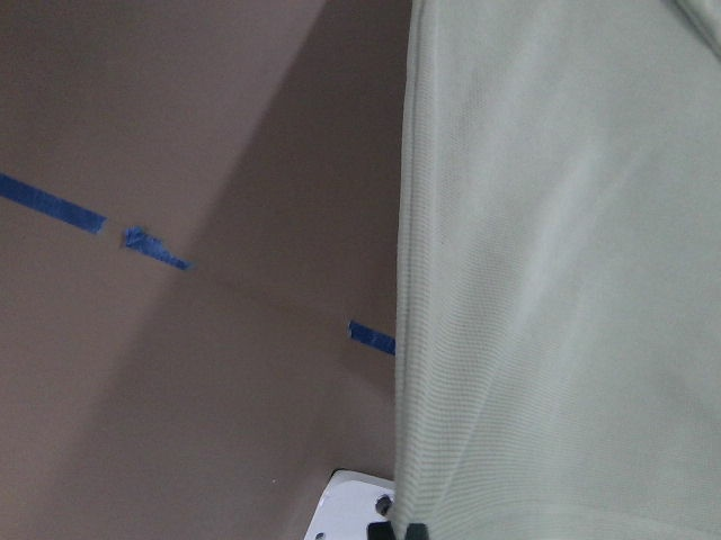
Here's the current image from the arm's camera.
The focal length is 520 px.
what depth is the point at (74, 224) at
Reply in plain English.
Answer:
In camera coordinates, the point at (74, 224) has a depth of 25.2 centimeters.
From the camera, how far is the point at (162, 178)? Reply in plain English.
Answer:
From where the picture was taken, the point at (162, 178) is about 26.3 centimeters away.
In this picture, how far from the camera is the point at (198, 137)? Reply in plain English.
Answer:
The scene depth at the point at (198, 137) is 26.5 centimeters.
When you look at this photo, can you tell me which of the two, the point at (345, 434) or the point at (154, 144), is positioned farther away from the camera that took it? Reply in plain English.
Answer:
In terms of distance to the camera, between the point at (345, 434) and the point at (154, 144) the larger belongs to the point at (345, 434).
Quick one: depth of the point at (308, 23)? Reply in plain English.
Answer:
The scene depth at the point at (308, 23) is 27.3 centimeters.
